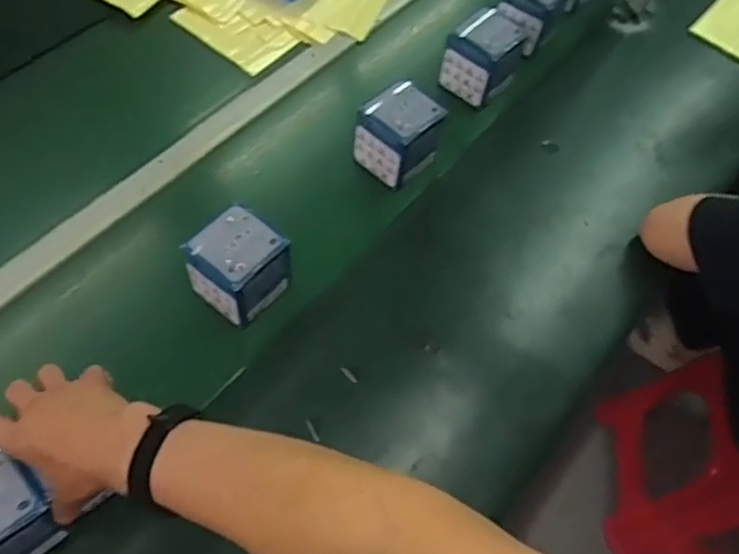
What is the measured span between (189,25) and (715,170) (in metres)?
0.812

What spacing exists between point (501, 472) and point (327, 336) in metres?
0.241

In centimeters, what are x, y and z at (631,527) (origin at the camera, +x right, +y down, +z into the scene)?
(55.6, 53.0, 138.4)

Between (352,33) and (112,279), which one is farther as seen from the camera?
(352,33)

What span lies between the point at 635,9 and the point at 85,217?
92.9 cm

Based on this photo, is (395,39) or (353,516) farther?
(395,39)

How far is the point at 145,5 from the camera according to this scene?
3.359 ft

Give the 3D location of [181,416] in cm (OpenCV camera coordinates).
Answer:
(-12.8, 9.5, 44.6)

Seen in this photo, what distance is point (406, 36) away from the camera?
1.056 metres

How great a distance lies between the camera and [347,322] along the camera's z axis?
0.741 metres

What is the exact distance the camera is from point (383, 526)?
1.009ft

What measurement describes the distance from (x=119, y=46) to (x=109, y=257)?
41.8 centimetres

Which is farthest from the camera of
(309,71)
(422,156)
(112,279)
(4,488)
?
(309,71)

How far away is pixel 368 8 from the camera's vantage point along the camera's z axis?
3.530 ft

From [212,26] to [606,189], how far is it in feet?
2.127

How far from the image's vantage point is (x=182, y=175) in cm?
86.7

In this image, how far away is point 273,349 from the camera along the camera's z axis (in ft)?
2.443

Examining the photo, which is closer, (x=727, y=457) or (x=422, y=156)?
(x=422, y=156)

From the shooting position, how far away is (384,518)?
1.014 feet

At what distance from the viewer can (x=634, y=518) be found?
1.381 metres

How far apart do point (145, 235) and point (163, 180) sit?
9.2 cm

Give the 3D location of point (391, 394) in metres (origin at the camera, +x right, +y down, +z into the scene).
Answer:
(0.024, 0.128, 0.713)

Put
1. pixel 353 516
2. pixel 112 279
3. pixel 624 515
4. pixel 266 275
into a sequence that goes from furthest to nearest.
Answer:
pixel 624 515 → pixel 112 279 → pixel 266 275 → pixel 353 516
